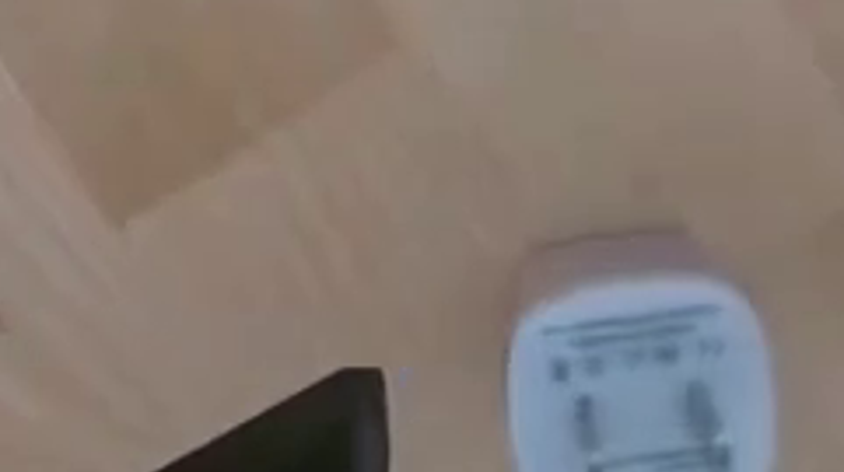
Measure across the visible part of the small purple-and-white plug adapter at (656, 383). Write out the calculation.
Actual size ≈ 2.9 cm
Edge pixels: (505, 399), (770, 372)
Size in pixels = √((770 − 505)² + (399 − 372)²) = 266 px
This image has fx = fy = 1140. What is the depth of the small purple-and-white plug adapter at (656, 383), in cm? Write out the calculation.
Distance from the camera = focal length × actual size / size in pixels = 1140 × 2.9 / 266 = 12.4 cm
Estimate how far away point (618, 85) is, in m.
0.152
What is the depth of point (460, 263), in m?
0.156
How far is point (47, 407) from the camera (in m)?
0.156
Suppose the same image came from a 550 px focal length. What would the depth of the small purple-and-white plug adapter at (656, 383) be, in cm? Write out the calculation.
Distance from the camera = focal length × actual size / size in pixels = 550 × 2.9 / 266 = 6.0 cm
